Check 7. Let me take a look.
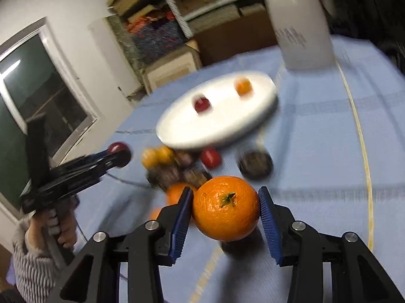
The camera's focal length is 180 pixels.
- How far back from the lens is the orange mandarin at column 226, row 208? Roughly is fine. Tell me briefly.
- 4 inches from the camera.
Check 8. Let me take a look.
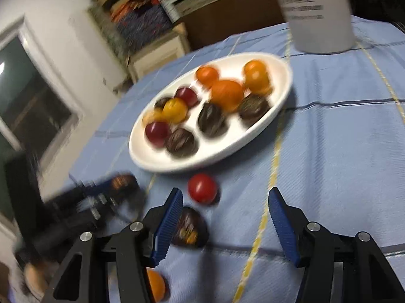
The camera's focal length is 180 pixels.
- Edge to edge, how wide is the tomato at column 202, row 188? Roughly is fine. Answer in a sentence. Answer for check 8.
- I'd put it at 1 inch.
